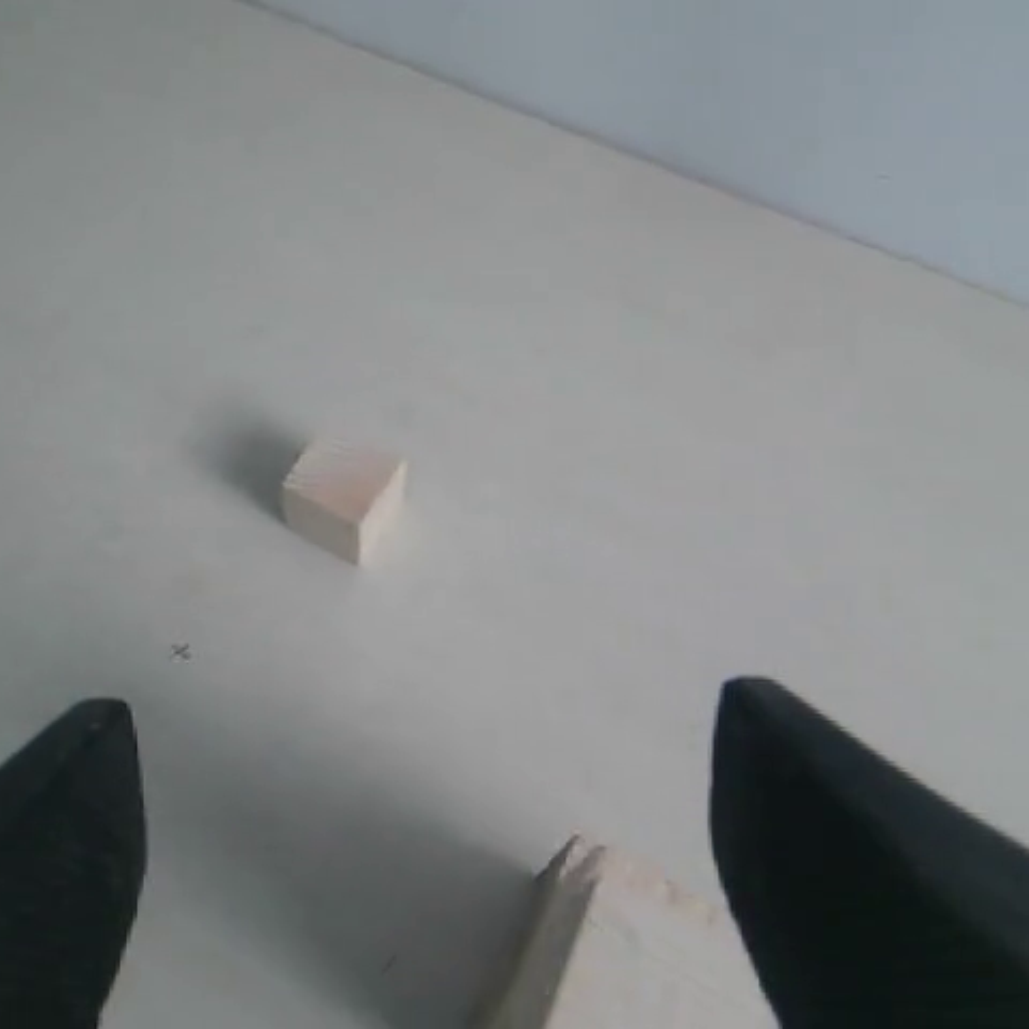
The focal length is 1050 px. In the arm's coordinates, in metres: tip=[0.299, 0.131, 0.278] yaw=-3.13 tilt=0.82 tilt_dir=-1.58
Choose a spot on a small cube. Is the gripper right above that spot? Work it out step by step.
Small cube: pixel (341, 491)
Spot straight below the gripper: (364, 931)
Gap right in the image ~ -0.015 m
Gap up in the image ~ 0.165 m
Image right, in the arm's axes = (cos(yaw), sin(yaw)) = (cos(-3.13), sin(-3.13)) = (-1.000, -0.012)
Image up, in the arm's axes = (-sin(yaw), cos(yaw)) = (0.012, -1.000)
Move = gap right * image right + gap up * image up = -0.015 * (-1.000, -0.012) + 0.165 * (0.012, -1.000) = (0.017, -0.165) m
New position = tip + move = (0.299, 0.131) + (0.017, -0.165) = (0.316, -0.034) m
Length of the move = sqrt(0.017**2 + (-0.165)**2) = 0.166 m
Lined up (within 0.02 m)? 0.166 >= 0.02, so no
